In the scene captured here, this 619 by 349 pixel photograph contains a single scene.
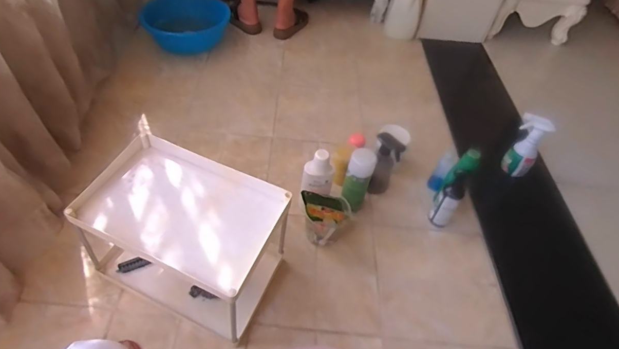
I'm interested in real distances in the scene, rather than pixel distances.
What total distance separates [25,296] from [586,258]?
4.665 feet

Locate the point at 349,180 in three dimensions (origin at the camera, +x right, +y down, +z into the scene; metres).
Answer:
(0.100, 0.013, 1.052)

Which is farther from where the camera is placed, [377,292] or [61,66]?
[61,66]

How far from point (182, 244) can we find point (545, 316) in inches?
39.20

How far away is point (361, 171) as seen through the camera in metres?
1.03

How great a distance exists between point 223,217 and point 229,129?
554 millimetres

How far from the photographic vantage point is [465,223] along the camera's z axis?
1115 mm

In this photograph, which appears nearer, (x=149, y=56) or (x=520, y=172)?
(x=520, y=172)

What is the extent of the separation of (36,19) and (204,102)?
0.55m

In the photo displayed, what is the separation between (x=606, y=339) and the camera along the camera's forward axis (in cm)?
104.5

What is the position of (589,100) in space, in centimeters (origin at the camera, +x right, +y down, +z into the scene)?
(123.7, -33.2, 186.5)

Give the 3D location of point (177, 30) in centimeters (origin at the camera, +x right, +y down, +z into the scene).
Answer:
(-52.9, -57.7, 153.9)

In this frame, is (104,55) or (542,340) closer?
(542,340)

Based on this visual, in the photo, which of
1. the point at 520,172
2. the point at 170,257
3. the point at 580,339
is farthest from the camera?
the point at 520,172

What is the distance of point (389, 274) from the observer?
102.2 cm

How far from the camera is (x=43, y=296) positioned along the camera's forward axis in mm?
911

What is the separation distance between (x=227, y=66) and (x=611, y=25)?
6.669 ft

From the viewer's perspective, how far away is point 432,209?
1125 millimetres

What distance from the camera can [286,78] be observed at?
1515 mm

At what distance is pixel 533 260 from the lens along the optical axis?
1239mm

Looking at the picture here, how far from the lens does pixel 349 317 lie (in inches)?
37.18

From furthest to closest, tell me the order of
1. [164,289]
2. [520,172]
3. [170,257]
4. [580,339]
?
[520,172] → [580,339] → [164,289] → [170,257]

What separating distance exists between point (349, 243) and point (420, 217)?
220 mm
